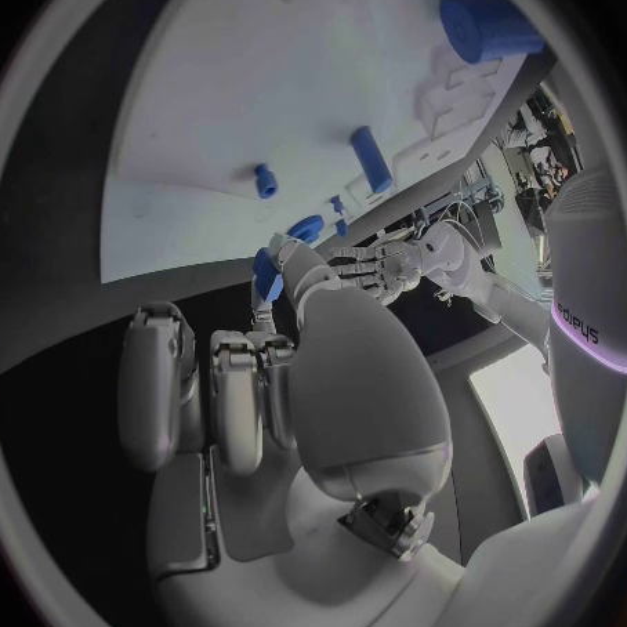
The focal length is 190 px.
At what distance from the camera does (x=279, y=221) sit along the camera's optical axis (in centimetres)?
21.1

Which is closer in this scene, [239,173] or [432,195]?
[239,173]

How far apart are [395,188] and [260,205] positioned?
0.793 ft

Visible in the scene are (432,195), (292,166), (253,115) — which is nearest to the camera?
(253,115)

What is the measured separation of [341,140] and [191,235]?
13.5cm

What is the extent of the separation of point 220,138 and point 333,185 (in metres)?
0.155

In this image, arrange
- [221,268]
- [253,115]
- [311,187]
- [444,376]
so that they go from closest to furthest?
[253,115], [311,187], [221,268], [444,376]

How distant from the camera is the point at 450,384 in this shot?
1974 millimetres

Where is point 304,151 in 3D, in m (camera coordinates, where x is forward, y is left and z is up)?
(0.102, 0.005, 0.083)

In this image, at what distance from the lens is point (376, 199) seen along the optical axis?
0.278 m

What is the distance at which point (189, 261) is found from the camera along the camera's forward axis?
0.553 ft

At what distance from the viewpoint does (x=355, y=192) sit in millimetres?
216

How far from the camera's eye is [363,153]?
0.103 meters

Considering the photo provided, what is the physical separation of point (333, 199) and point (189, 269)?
197 mm

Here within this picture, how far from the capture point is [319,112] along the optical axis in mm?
76

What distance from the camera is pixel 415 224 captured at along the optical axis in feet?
4.832

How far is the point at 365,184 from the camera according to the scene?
0.203m

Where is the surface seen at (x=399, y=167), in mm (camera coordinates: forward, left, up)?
(194, -111, 148)

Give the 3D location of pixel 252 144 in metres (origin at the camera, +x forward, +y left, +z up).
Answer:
(0.076, 0.031, 0.069)

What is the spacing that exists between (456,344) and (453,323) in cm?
26.5

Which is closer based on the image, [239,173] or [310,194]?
[239,173]

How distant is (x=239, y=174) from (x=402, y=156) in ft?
0.629
